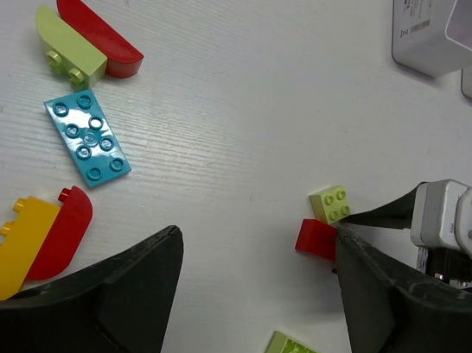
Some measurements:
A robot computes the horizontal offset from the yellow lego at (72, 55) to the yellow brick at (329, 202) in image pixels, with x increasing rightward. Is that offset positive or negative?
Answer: positive
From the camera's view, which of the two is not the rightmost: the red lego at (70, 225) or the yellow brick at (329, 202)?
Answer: the red lego
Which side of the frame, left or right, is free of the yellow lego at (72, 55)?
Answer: right
